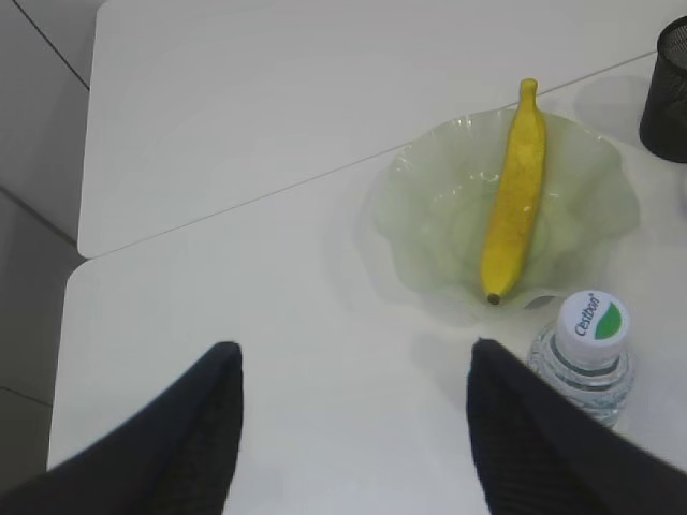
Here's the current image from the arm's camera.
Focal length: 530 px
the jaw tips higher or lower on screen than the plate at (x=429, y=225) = Lower.
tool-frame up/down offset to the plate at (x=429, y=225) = Down 0.100 metres.
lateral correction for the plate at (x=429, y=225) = Right.
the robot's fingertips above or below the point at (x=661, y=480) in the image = Above.
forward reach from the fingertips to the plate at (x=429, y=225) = 0.387 metres.
